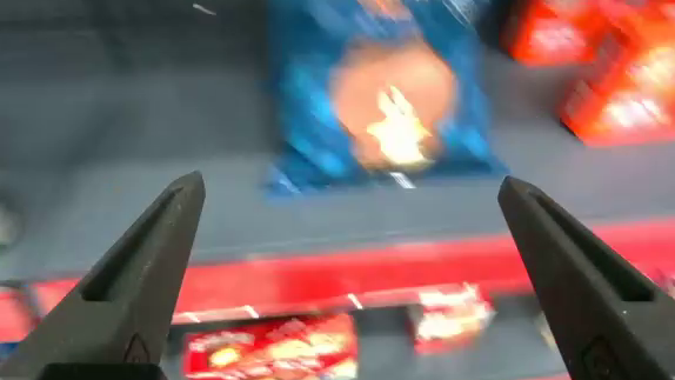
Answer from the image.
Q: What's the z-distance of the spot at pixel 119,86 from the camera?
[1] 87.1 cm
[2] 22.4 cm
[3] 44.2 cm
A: 3
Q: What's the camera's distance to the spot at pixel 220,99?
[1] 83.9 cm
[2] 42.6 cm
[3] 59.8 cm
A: 2
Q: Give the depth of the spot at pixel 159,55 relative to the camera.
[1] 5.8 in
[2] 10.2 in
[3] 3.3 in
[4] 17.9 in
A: 4
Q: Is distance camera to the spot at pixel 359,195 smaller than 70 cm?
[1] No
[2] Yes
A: 2
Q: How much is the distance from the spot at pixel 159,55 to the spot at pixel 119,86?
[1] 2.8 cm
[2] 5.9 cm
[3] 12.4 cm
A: 2
